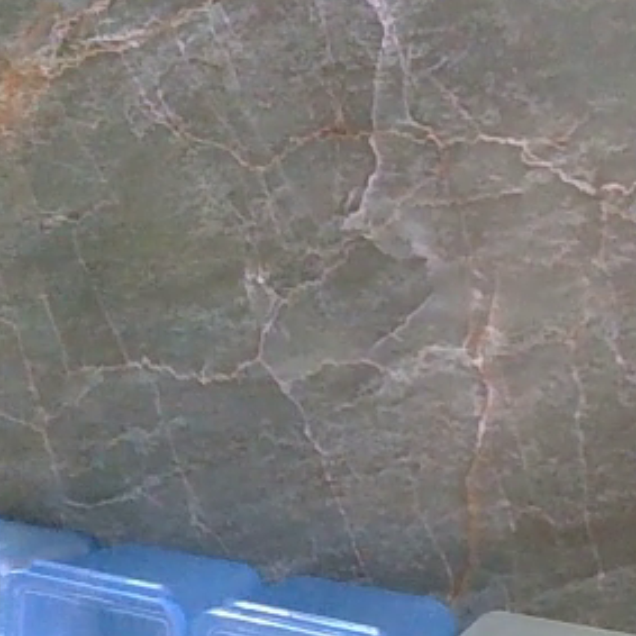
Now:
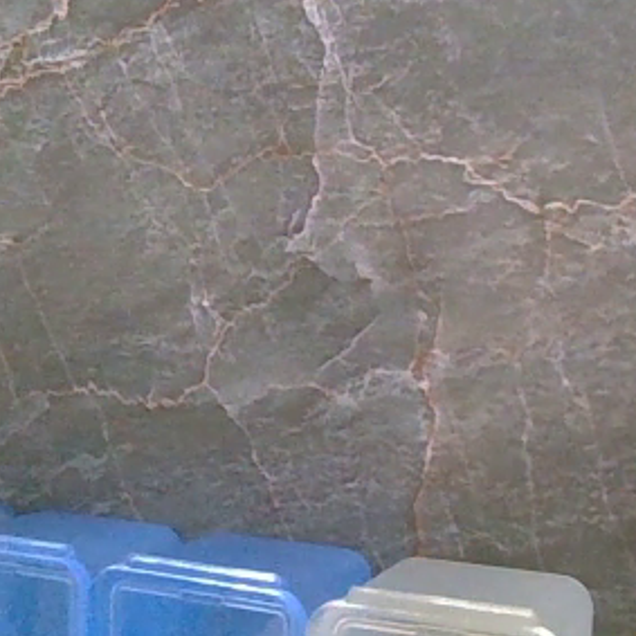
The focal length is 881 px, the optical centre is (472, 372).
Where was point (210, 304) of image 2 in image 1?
[265, 281]
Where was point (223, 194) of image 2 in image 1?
[279, 172]
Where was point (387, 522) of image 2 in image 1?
[439, 496]
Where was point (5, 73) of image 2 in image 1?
[62, 51]
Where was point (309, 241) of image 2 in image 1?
[364, 220]
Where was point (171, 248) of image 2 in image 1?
[227, 225]
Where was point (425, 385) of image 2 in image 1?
[479, 362]
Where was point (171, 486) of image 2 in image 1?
[224, 459]
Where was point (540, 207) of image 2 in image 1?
[596, 189]
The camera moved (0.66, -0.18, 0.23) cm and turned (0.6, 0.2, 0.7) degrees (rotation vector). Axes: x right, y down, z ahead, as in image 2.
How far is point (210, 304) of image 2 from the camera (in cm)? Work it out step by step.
Match in image 1: (265, 281)
Lens distortion: small
Corrected for the turn = (265, 281) rotated by (-0.6, -0.2, -0.7) degrees = (261, 293)
Disparity in x = 261 - 210 = 51 px
Pixels from centre = 261 - 472 = -211 px
Depth = (focal length * move right - pixels from centre * move ahead) / disparity = (881 * 0.66 - (-211) * 0.23) / 51 = (581.46 - (-48.53)) / 51 = 629.99 / 51 = 12.4 cm
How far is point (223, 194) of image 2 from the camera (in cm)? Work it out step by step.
Match in image 1: (279, 172)
Lens distortion: small
Corrected for the turn = (279, 172) rotated by (-0.6, -0.2, -0.7) degrees = (274, 184)
Disparity in x = 274 - 223 = 51 px
Pixels from centre = 274 - 472 = -198 px
Depth = (focal length * move right - pixels from centre * move ahead) / disparity = (881 * 0.66 - (-198) * 0.23) / 51 = (581.46 - (-45.54)) / 51 = 627 / 51 = 12.3 cm
